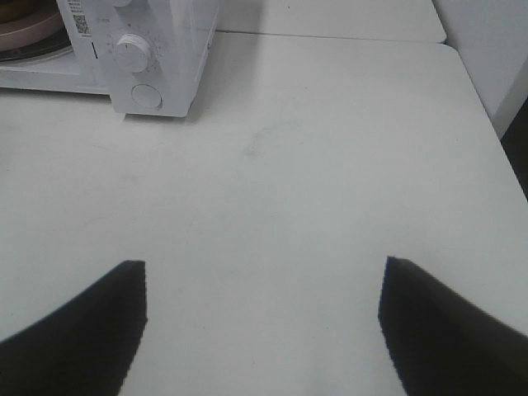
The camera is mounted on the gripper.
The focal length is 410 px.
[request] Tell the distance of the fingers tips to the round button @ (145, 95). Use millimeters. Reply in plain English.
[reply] The round button @ (145, 95) is 427 mm away.
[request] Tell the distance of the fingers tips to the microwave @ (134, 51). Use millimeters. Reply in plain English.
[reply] The microwave is 385 mm away.
